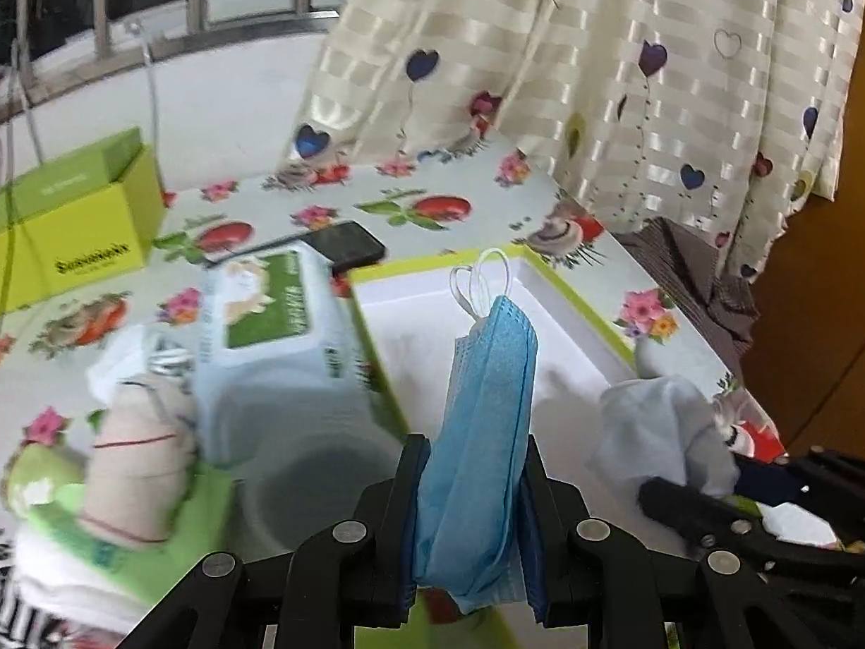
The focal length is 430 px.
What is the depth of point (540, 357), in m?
0.309
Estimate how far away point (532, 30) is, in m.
0.449
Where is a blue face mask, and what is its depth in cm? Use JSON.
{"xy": [466, 554], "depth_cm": 7.8}
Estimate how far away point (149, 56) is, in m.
0.344
